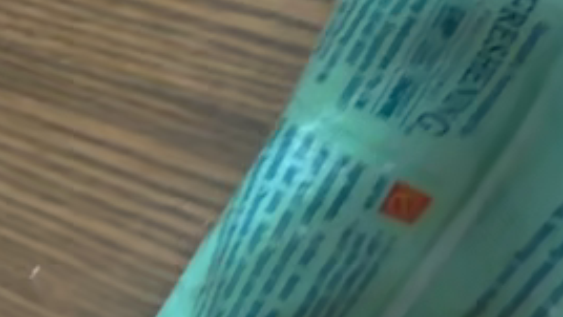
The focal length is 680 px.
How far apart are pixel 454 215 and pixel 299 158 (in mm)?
21

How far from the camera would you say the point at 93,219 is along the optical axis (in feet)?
0.444

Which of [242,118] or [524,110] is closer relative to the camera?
[524,110]

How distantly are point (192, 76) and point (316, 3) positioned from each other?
26 mm

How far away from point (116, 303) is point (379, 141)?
74 mm

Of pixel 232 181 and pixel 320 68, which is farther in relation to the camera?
pixel 232 181

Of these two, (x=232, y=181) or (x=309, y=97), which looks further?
(x=232, y=181)

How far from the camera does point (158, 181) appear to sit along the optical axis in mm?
130

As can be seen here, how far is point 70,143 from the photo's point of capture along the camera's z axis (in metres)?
0.135

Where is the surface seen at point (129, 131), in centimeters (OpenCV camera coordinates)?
(-3.0, -0.5, 13.1)

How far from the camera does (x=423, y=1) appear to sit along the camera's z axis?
8.2 cm

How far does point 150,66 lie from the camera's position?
127mm

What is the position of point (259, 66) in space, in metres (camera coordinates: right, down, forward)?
(-0.004, -0.016, 0.121)

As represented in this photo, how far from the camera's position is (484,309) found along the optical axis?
0.090 metres

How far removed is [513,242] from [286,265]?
2.9 cm

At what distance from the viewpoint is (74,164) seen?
0.135 meters

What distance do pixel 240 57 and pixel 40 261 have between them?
0.062 metres

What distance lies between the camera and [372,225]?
3.54 inches

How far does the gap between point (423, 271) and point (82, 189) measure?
0.074 meters

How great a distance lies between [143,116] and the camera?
12.9 centimetres

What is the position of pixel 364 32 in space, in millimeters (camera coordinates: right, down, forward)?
(10, -16, 87)
